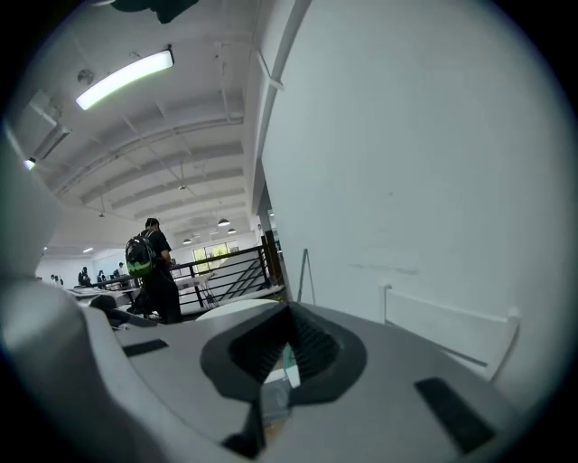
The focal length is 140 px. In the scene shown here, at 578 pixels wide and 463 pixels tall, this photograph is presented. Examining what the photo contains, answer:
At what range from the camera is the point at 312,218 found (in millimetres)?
793

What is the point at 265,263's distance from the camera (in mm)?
2685

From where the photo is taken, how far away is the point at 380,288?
0.404 meters

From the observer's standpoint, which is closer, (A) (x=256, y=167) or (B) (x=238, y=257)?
(A) (x=256, y=167)

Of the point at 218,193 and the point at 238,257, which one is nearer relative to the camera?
the point at 238,257

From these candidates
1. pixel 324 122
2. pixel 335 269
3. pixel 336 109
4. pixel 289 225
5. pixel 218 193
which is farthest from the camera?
pixel 218 193

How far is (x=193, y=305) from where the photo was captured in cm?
200.1

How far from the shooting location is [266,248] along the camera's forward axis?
8.652 ft

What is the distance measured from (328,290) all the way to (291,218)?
631 mm

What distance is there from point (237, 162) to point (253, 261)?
2561 millimetres

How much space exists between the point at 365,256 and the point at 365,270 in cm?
5.8

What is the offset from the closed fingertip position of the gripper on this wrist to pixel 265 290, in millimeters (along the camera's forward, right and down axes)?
(2375, -518, 1033)

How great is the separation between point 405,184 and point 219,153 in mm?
3403

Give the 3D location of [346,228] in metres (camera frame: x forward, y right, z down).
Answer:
(0.537, 0.221, -0.024)

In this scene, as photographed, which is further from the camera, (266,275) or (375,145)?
(266,275)

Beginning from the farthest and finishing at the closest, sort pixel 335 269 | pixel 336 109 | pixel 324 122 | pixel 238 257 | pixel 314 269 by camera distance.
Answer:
1. pixel 238 257
2. pixel 314 269
3. pixel 335 269
4. pixel 324 122
5. pixel 336 109

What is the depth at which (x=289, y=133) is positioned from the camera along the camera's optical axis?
0.810m

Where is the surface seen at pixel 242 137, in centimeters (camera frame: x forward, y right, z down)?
(242.9, -105.2, -203.0)

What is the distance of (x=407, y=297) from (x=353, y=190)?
392mm

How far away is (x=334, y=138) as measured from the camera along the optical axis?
0.470 metres

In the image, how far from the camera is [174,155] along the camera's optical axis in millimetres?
2153

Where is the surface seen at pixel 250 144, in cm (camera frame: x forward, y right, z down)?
(197.5, -69.5, -149.7)

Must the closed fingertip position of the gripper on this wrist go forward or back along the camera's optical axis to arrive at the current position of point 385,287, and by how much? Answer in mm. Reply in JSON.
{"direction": "forward", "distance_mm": 278}

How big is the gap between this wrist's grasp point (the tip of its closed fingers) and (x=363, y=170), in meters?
0.457

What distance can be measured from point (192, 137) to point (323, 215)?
301.3cm

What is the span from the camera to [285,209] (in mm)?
1214

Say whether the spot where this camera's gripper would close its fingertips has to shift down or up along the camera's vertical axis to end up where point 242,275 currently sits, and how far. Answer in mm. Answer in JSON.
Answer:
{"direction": "down", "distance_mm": 755}
